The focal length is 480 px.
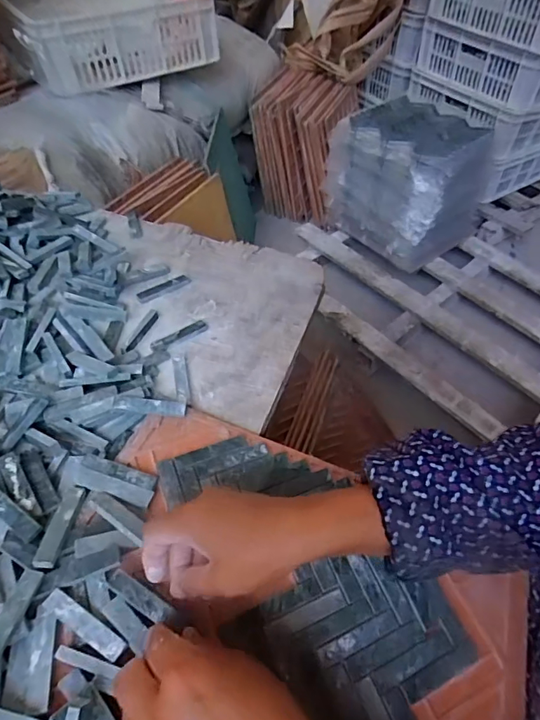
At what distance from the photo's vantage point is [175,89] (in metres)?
1.127

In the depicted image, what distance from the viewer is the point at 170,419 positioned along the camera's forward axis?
456 mm

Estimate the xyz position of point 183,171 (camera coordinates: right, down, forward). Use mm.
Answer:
(-178, -407, 1041)

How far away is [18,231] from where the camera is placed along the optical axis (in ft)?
1.961

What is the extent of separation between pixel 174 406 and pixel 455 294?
952 mm

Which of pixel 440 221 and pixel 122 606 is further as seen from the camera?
pixel 440 221

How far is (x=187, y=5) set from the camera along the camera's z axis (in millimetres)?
1042

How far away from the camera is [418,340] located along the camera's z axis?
1.140 metres

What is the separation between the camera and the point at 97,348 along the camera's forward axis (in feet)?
1.644

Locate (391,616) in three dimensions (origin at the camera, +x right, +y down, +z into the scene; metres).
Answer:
(0.094, 0.194, 0.356)

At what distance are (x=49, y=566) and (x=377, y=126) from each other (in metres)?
1.137

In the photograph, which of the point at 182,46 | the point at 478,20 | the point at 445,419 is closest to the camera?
the point at 445,419

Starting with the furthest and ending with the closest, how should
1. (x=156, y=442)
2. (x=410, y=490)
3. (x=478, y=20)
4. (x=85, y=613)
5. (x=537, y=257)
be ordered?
(x=537, y=257) > (x=478, y=20) > (x=156, y=442) > (x=85, y=613) > (x=410, y=490)

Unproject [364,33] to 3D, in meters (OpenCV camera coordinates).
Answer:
(0.326, -1.106, 1.553)

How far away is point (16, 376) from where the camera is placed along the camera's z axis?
1.586 ft

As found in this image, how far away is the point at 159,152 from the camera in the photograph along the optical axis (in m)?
1.038

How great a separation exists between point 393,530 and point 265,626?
0.130 metres

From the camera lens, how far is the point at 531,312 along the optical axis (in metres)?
1.136

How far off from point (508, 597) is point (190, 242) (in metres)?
0.528

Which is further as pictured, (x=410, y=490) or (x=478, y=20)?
(x=478, y=20)

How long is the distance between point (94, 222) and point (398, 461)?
534 mm

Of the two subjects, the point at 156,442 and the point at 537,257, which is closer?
the point at 156,442

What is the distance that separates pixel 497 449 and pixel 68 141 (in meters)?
0.952
